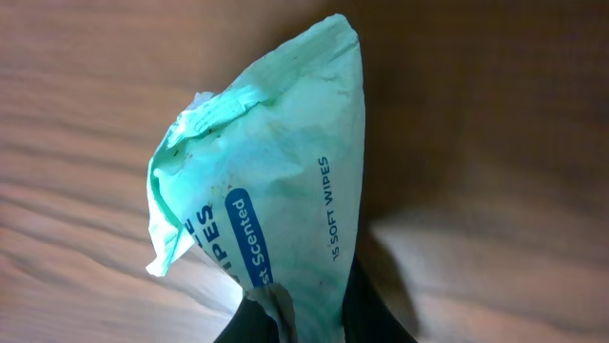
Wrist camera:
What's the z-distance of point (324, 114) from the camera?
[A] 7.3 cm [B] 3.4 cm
A

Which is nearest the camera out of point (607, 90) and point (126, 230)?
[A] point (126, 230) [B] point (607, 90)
B

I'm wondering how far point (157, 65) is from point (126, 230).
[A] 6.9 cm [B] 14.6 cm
A

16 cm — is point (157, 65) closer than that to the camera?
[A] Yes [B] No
A

